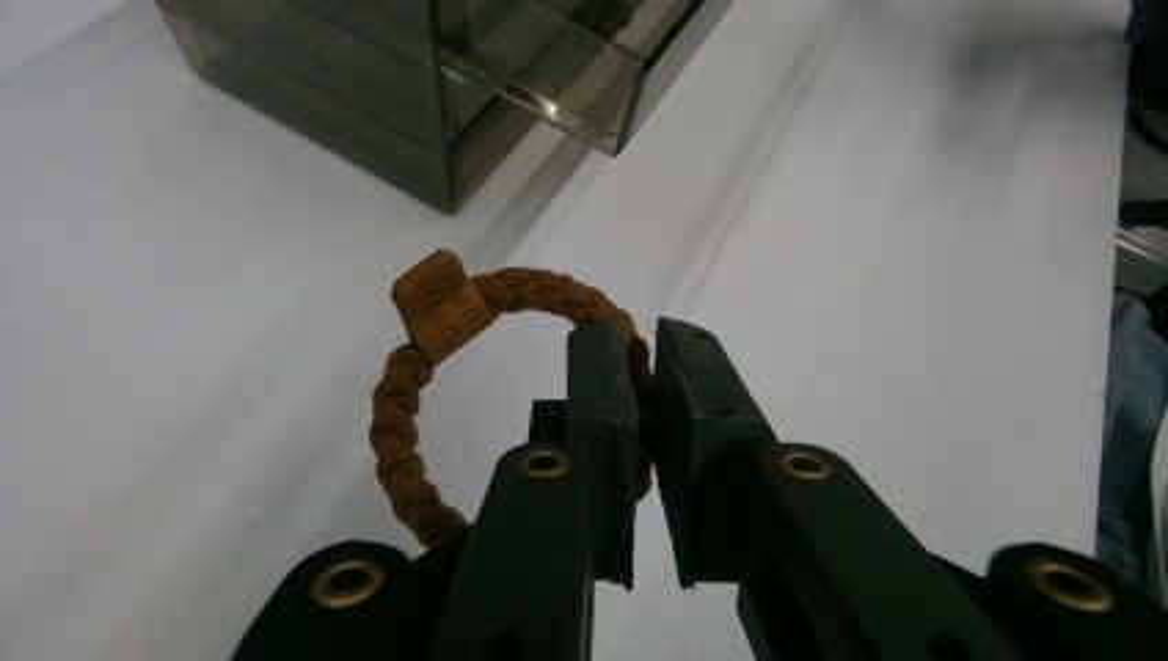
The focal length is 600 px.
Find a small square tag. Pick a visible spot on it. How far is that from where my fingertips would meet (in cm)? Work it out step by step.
Where the fingertips would meet: pixel (635, 370), depth ≈ 11.4 cm
Small square tag: pixel (442, 304), depth ≈ 9.0 cm
Ahead = object depth − fingertip depth = 9.0 − 11.4 = -2.4 cm
Right of the fingertips ≈ -3.1 cm
Down from the fingertips ≈ -1.1 cm
Total distance = √(ahead² + right² + down²) = √((-2.4)² + (-3.1)² + (-1.1)²) = 4.1 cm
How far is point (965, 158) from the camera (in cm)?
30.3
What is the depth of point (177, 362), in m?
0.200
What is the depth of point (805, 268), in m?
0.256
